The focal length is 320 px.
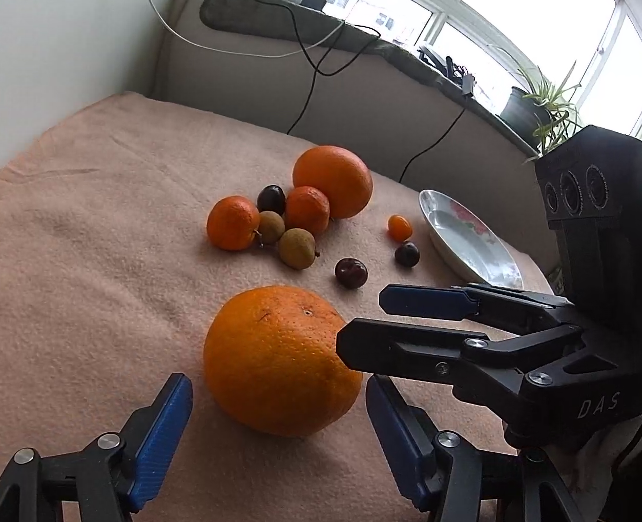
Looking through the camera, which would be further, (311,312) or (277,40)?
(277,40)

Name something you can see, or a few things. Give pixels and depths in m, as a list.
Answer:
- flowered white plate (472,242): 0.413 m
- kumquat (400,226): 0.317 m
- peach cloth (57,288): 0.125 m
- big rough-skinned orange (282,360): 0.107 m

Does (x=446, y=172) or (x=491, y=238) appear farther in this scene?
(x=446, y=172)

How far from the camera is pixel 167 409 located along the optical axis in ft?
0.268

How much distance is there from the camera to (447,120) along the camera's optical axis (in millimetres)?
536

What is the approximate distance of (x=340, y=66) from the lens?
460mm

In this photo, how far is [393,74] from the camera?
0.474 meters

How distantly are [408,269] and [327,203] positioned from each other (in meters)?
0.106

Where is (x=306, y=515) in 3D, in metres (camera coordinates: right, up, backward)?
(-0.003, -0.113, -0.108)

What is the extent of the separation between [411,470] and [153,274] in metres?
0.164

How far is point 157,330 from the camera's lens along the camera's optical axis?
142 mm

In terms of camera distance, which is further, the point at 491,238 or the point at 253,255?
the point at 491,238

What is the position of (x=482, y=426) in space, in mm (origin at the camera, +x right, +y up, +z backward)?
(129, -120, -194)

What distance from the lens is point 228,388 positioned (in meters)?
0.107

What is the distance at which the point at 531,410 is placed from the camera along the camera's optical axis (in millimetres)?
61

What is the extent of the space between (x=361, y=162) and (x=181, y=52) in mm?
403

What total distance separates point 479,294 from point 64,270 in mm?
239

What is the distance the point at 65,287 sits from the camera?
12.8cm
